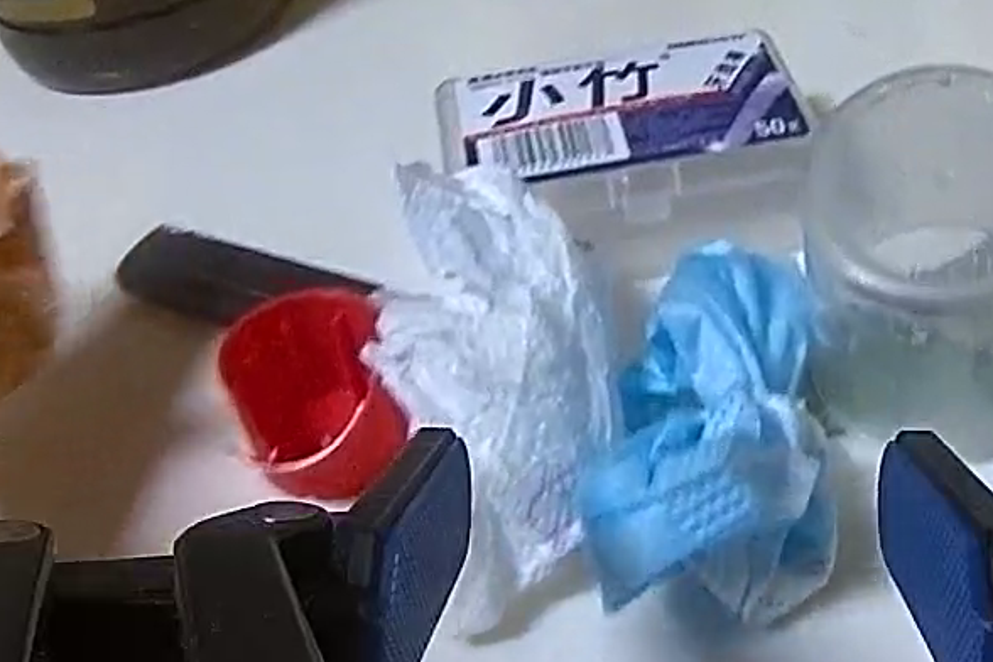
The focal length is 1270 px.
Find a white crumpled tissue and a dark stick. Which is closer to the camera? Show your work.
White crumpled tissue: pixel (505, 336), depth ≈ 21.1 cm
Dark stick: pixel (218, 269), depth ≈ 28.1 cm
Compare the depths: 21.1 < 28.1
Closer to the camera: white crumpled tissue
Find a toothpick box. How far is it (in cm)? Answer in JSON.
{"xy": [624, 119], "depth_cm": 28.1}
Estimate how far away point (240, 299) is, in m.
0.275
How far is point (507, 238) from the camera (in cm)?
22.6
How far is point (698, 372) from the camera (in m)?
0.204
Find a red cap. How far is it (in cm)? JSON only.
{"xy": [311, 387], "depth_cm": 23.6}
